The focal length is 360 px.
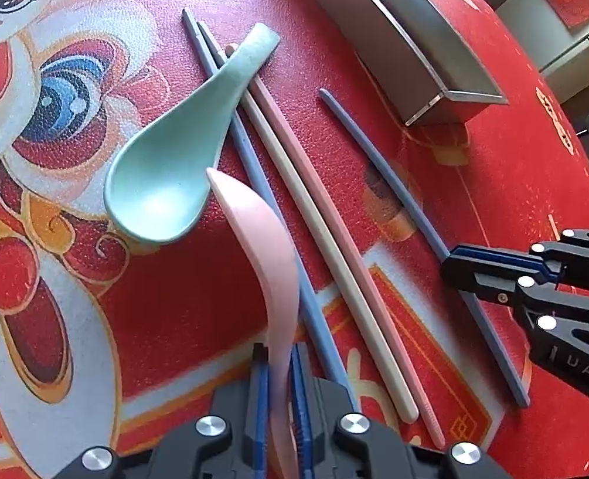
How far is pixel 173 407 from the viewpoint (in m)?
0.108

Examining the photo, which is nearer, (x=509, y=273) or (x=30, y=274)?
(x=30, y=274)

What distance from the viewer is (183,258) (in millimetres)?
128

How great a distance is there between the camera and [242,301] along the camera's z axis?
0.432 ft

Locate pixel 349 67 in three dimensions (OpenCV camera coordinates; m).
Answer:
(0.036, -0.111, 0.213)

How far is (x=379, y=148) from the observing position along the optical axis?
0.195m

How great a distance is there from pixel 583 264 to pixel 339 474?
0.163m

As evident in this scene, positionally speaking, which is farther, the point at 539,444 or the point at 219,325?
the point at 539,444

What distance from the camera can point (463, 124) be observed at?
0.253m

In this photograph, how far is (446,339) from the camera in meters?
0.170

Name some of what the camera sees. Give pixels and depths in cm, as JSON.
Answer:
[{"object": "blue chopstick", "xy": [249, 167], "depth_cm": 14.8}, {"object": "cream chopstick", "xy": [309, 221], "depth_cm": 15.2}, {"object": "pink spoon", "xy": [262, 243], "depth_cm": 10.6}, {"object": "green spoon", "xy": [174, 149], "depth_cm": 12.5}]

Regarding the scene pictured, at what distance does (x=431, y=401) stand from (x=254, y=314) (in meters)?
0.098

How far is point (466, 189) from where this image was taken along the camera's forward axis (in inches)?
8.71

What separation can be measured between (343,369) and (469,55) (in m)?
0.246

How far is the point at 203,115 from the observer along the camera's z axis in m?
0.136

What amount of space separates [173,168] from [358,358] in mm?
105

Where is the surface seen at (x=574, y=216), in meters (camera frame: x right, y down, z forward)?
(0.321, -0.034, 0.322)
